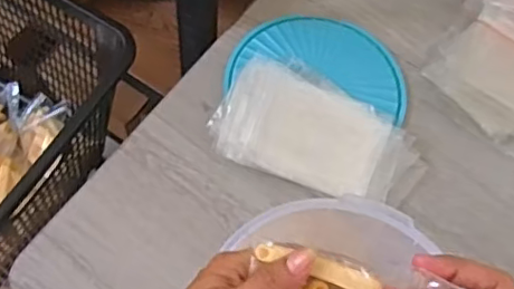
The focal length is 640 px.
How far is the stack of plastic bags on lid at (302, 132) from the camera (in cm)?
71.7
